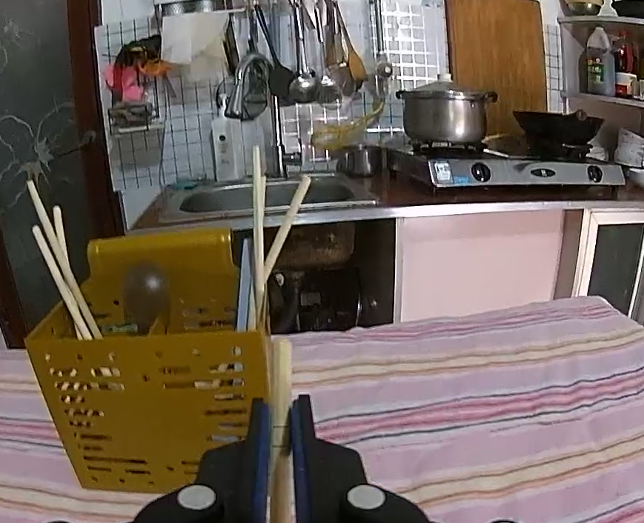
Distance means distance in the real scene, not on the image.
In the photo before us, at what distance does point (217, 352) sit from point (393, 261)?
887 mm

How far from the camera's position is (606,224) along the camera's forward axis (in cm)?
116.3

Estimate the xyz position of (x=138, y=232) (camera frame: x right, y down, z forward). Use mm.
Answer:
(-395, -66, 935)

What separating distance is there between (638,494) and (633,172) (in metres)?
1.60

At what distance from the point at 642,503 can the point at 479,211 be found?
898mm

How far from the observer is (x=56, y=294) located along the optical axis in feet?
5.09

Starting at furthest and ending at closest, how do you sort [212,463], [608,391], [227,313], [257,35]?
[257,35], [608,391], [227,313], [212,463]

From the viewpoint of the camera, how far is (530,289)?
4.155ft

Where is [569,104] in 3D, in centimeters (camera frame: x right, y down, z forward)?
(103.9, -66.1, 162.3)

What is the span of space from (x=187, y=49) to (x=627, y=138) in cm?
168.5

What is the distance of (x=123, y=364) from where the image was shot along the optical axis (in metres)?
0.24

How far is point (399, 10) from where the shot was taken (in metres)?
1.40

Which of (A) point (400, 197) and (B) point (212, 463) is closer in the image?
(B) point (212, 463)

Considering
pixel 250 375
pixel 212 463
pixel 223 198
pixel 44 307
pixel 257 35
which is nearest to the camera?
pixel 212 463

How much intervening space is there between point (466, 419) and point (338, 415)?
10.4cm

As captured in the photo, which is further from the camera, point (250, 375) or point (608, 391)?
point (608, 391)

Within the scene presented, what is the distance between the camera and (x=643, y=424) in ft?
0.97

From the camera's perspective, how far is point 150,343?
9.33 inches

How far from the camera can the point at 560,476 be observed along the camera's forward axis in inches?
10.49

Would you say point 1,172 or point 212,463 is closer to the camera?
point 212,463

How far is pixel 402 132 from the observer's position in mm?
1521

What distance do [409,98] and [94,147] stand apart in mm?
1036

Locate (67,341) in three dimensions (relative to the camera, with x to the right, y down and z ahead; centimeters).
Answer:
(-14.6, 4.5, 23.2)
